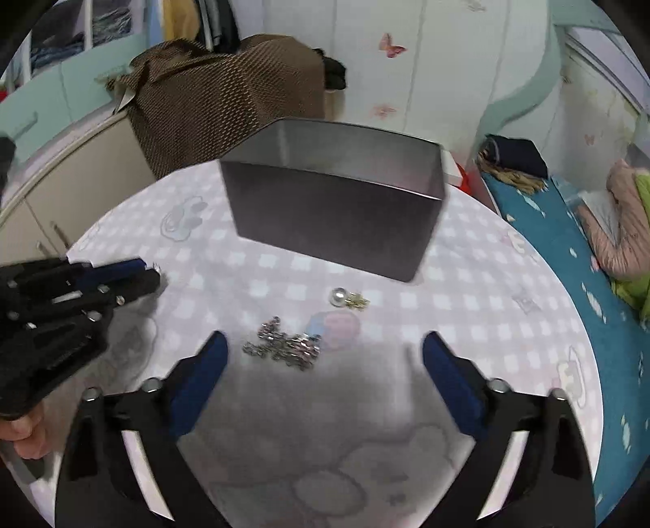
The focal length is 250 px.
> What's the distance from my viewpoint to the surface at (375, 148) in millimetres? Answer in a sentence.
The camera is 193 millimetres from the surface at (375, 148).
> From the surface at (336, 77), how far is the surface at (375, 148) in millimetres? Tell me briefly.
Best guess: 960 millimetres.
> In this picture, how far from the camera is the surface at (255, 258) in millimetres? Tell me briefly.
178 millimetres or so.
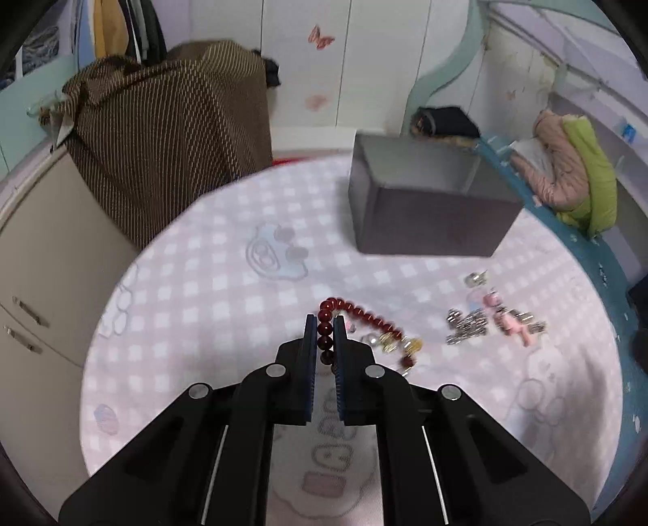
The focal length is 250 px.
> What's the distance from my viewpoint to the surface at (190, 423) in millimetres? Answer in a sentence.
The camera is 47 millimetres from the surface at (190, 423).
> From the surface at (372, 122), how far is the surface at (339, 340) in millimetres? Tell me briefly.
Best guess: 1372 millimetres.
> In this picture, how far from the camera is the surface at (339, 340) in millimetres? Tell me briefly.
100 millimetres or so.
